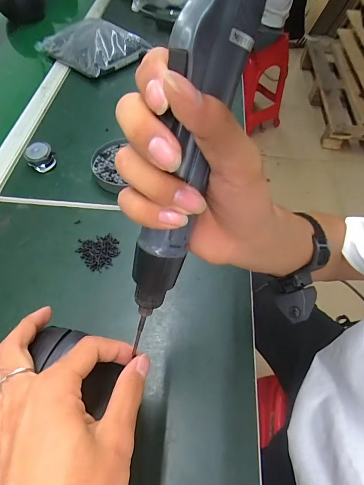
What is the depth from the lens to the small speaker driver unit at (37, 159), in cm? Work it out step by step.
Opposite edges: (32, 142), (47, 172)
True size across the view ≈ 5.7 cm
Size in the image = √((47 - 32)² + (172 - 142)²) = 34 px
Focal length ≈ 310 px
Distance from the camera = focal length · true size / size in the image = 310 · 5.7 / 34 = 52.0 cm
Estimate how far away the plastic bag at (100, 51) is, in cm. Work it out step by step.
Opposite edges: (35, 45), (150, 48)
True size across the view ≈ 28.3 cm
Size in the image = √((150 - 35)² + (48 - 45)²) = 115 px
Distance from the camera = focal length · true size / size in the image = 310 · 28.3 / 115 = 76.3 cm
